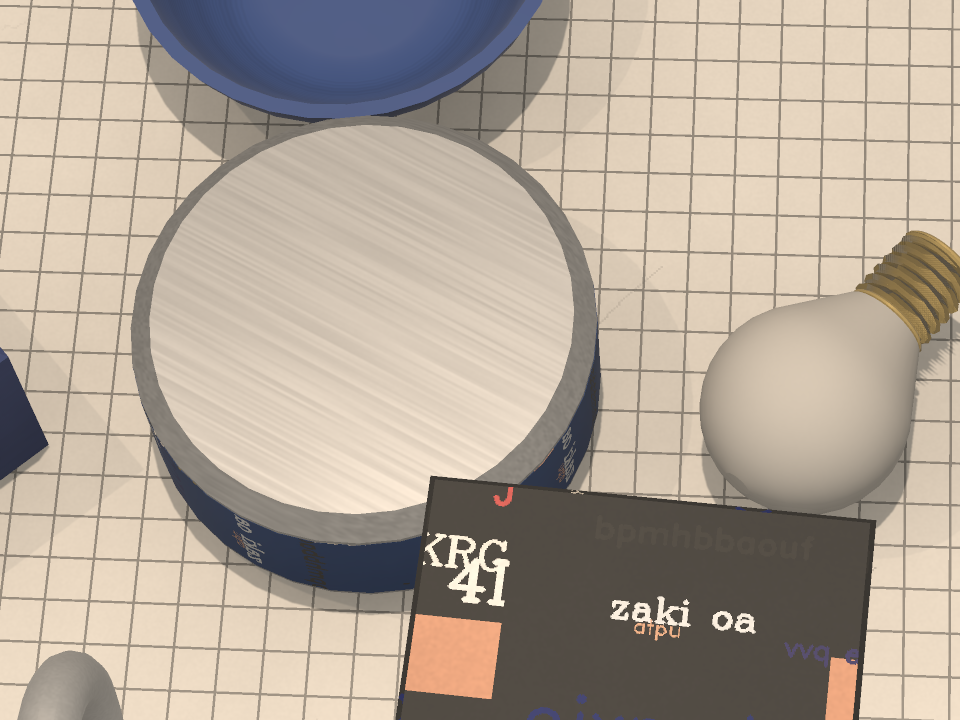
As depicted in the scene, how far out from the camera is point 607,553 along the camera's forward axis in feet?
1.482

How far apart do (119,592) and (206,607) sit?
0.055 ft

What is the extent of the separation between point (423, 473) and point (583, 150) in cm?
9.3

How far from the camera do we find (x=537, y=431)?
0.602 m

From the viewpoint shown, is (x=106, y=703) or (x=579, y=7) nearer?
(x=106, y=703)

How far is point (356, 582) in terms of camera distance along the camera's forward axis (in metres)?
0.618

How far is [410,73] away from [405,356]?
0.079 metres

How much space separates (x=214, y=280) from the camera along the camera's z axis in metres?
0.616

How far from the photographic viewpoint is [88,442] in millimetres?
643

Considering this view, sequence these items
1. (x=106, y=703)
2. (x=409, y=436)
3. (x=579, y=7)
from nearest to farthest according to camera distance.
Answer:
(x=106, y=703) → (x=409, y=436) → (x=579, y=7)

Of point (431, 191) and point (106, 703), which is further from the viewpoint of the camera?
point (431, 191)

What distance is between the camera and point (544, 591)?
17.72 inches

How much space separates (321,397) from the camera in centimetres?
60.6

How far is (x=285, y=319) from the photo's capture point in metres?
0.612

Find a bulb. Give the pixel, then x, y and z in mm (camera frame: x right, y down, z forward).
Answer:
(828, 384), at (62, 4, 598)

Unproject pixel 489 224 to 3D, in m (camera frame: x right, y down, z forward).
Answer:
(0.002, -0.025, 0.618)

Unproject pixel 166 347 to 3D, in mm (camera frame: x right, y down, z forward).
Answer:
(-57, -2, 611)

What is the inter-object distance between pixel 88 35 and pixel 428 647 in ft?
0.860
